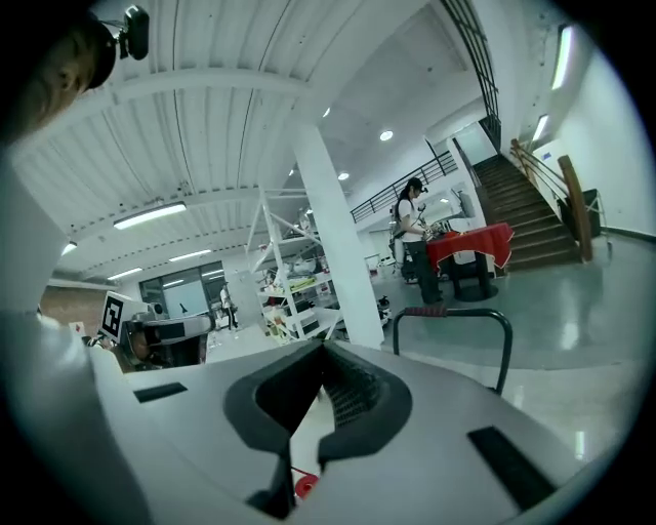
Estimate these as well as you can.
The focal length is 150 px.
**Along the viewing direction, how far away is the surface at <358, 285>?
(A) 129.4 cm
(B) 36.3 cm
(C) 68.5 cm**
(A)

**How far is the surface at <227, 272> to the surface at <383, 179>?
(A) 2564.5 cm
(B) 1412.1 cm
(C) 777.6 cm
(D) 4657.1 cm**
(C)

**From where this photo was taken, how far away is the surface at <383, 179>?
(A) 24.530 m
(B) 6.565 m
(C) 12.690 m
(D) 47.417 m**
(B)

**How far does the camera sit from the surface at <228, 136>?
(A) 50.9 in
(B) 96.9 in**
(A)

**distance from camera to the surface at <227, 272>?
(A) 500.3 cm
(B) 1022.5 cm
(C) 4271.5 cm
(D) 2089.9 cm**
(A)

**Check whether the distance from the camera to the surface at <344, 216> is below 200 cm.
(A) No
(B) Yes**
(B)

